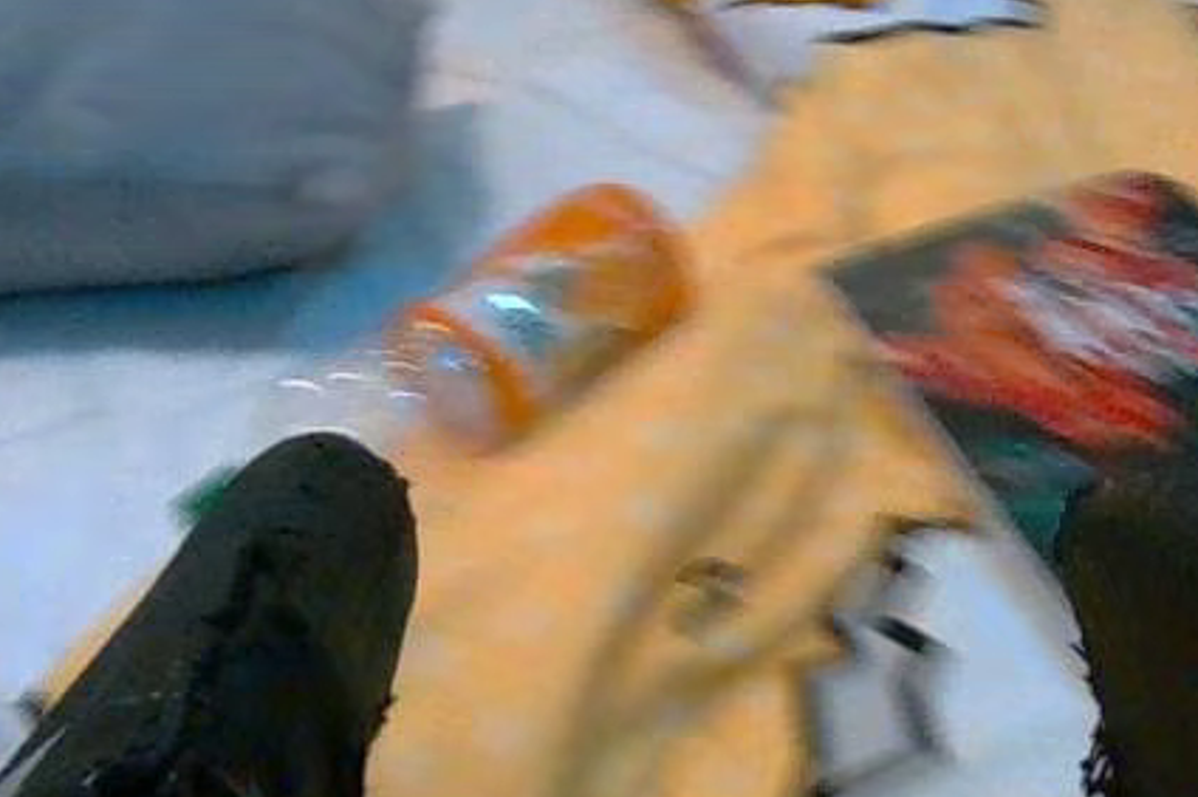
[INFO] the orange plastic bottle max extent: 10.2 cm
[INFO] width (the orange plastic bottle): 5.3 cm
[INFO] point-to-point distance the orange plastic bottle @ 586,281–the book @ 1094,329: 16.2 cm
